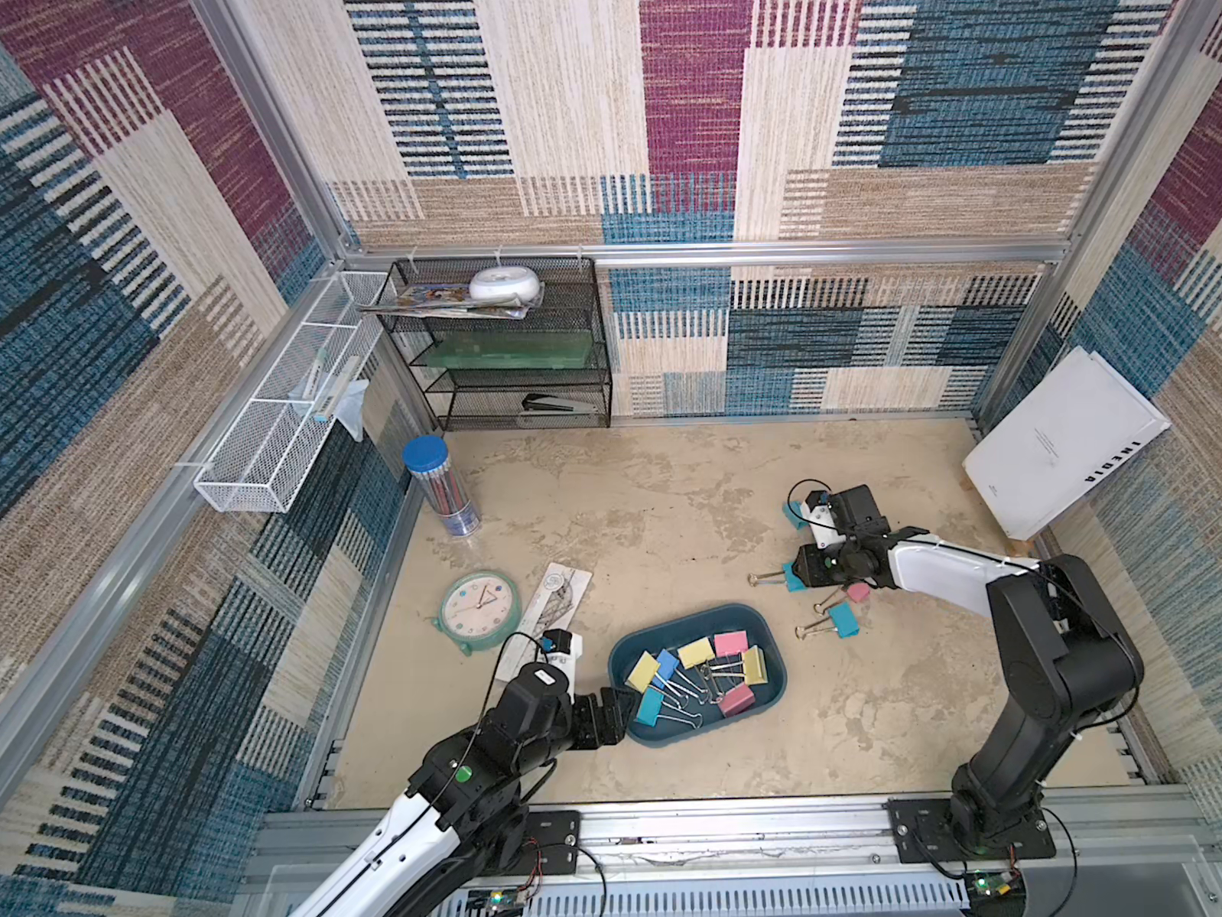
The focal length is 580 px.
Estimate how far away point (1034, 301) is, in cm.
105.3
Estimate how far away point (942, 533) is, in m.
1.058
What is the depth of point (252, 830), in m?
0.751
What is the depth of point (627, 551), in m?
1.033
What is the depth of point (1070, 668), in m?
0.486
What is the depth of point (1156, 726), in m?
0.838
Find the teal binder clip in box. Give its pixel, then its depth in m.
(651, 700), 0.845 m
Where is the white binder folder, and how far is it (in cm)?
(1057, 440), 91.2 cm
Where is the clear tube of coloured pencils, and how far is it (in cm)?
(426, 457), 92.9 cm
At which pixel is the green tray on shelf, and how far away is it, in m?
(511, 351), 0.985 m
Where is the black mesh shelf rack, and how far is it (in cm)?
(518, 343), 108.6 cm
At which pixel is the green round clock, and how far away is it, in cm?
(480, 609), 93.6 cm
